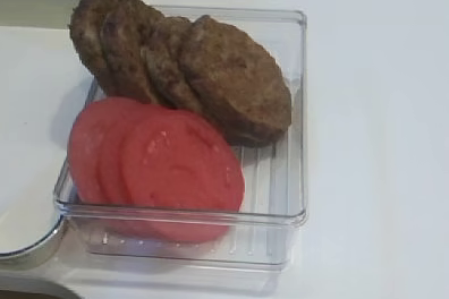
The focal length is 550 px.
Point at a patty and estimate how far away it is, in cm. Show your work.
Location: (235, 78)
Endpoints: (193, 24), (279, 136)
Span in the image = sqrt((279 - 193)^2 + (136 - 24)^2) = 141 px
Physical span: about 9.4 cm
Depth = focal length * physical span / span in the image = 550 * 9.4 / 141 = 36.7 cm
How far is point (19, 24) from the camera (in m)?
0.46
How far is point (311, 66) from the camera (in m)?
0.44
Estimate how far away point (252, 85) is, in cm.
37.2
